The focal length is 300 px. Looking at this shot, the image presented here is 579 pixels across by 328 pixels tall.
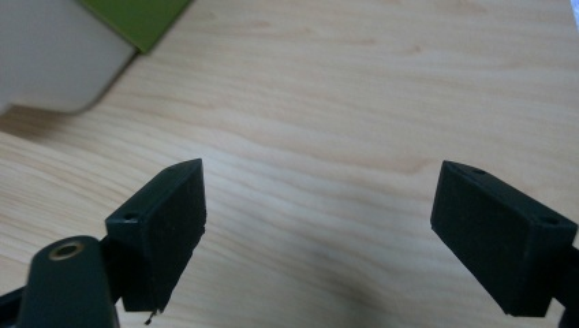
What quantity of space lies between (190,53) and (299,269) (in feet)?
0.58

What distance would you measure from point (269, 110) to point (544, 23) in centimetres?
22.2

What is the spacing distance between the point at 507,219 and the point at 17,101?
8.62 inches

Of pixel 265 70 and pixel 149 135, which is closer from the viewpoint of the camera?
pixel 149 135

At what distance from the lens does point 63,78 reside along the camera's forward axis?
17.4 cm

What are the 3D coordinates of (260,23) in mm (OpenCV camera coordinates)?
(-23, -115, 241)

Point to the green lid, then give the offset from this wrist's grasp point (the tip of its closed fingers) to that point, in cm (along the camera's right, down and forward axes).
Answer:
[137, 21], offset (-11.5, -10.9, 9.5)

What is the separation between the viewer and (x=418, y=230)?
144 mm

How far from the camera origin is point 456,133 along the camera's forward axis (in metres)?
0.17

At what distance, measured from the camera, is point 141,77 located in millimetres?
212

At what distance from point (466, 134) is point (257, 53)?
0.15 meters

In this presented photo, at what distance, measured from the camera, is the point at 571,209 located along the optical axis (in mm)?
147

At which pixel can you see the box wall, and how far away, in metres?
(55, 62), 0.166 metres

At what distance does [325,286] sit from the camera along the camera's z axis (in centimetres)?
13.3

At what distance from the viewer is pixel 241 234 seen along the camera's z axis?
0.15 metres

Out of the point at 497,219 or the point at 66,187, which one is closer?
the point at 497,219

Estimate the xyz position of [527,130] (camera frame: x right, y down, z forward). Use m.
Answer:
(0.141, -0.020, 0.174)

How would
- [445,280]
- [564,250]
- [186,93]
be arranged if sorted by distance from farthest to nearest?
1. [186,93]
2. [445,280]
3. [564,250]

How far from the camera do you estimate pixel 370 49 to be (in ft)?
0.71
